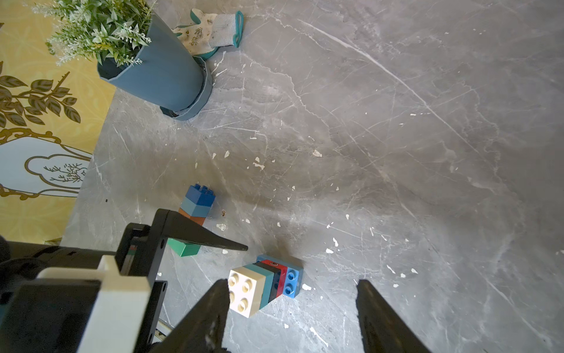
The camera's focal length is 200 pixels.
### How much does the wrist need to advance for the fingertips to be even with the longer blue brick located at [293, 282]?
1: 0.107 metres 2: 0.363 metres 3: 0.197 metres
1

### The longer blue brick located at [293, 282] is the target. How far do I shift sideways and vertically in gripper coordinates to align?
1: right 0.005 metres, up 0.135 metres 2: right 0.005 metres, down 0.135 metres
2

